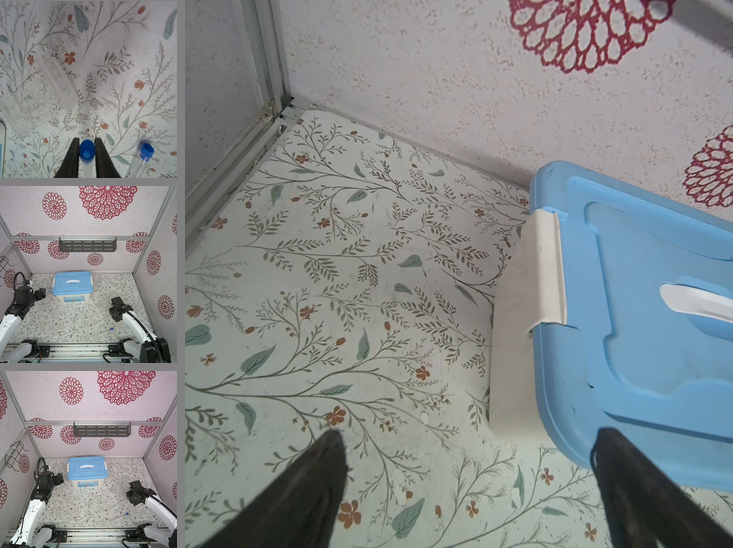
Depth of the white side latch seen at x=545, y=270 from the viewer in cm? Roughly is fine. 22 cm
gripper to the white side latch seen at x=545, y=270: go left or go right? right
